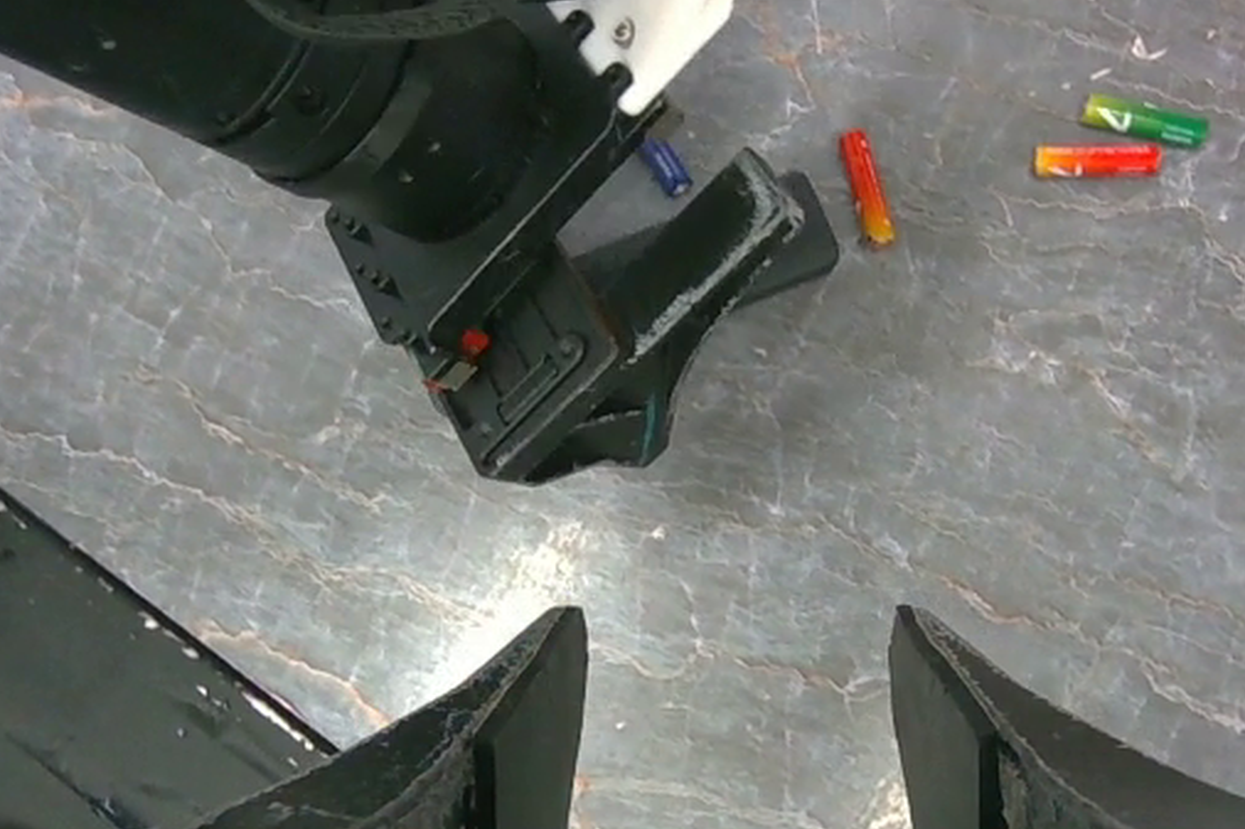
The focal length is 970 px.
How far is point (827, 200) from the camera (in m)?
0.348
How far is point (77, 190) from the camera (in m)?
0.367
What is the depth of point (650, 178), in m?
0.353
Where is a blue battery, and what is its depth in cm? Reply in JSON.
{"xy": [668, 173], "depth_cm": 34.4}
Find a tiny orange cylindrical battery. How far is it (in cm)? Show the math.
Pixel: (859, 161)
Opposite edges: (851, 131), (882, 245)
Size in the image = √((882 - 851)² + (245 - 131)²) = 118 px
Real size ≈ 4.4 cm
Distance from the camera = focal length · real size / size in the image = 970 · 4.4 / 118 = 36.2 cm
